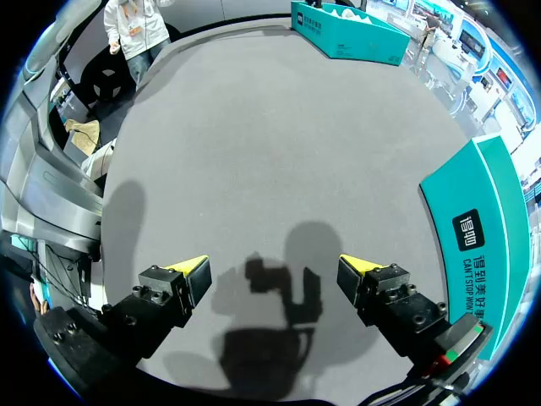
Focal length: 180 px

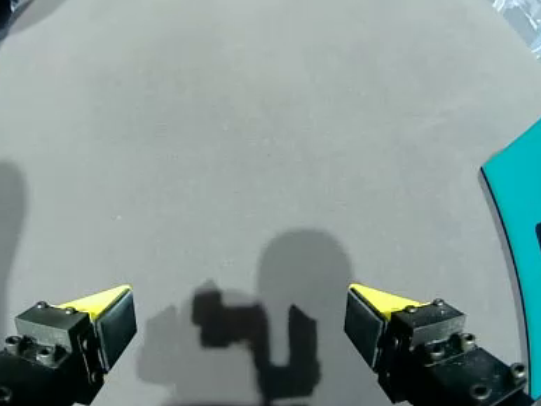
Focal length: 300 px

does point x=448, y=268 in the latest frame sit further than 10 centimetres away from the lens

yes

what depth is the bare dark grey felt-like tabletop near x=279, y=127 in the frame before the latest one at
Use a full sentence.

The bare dark grey felt-like tabletop near x=279, y=127 in the frame before the latest one appears at a camera distance of 28.7 centimetres.

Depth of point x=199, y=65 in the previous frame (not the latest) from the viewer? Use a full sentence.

The depth of point x=199, y=65 in the previous frame (not the latest) is 40.4 centimetres.

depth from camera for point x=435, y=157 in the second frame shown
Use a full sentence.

The photo places point x=435, y=157 in the second frame shown at a depth of 26.1 centimetres.

